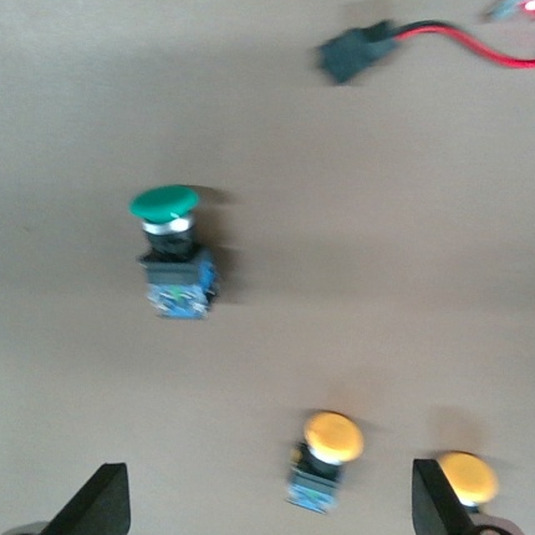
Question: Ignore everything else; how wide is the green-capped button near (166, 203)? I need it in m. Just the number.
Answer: 0.037

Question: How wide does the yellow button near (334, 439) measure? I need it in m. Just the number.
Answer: 0.041

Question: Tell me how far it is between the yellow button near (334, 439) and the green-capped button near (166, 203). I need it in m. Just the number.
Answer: 0.195

